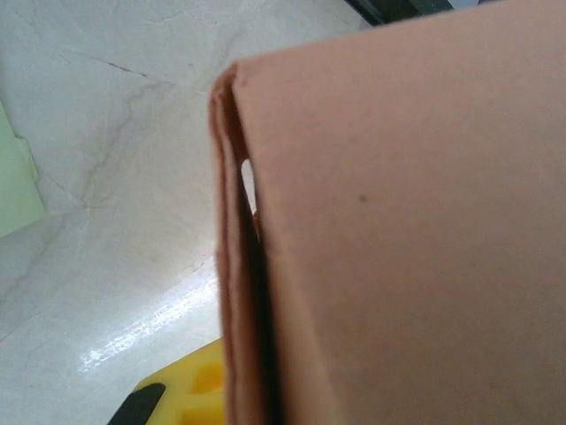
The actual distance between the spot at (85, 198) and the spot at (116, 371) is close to 10.3 cm.
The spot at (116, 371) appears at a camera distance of 19.9 cm.
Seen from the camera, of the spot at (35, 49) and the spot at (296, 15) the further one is the spot at (296, 15).
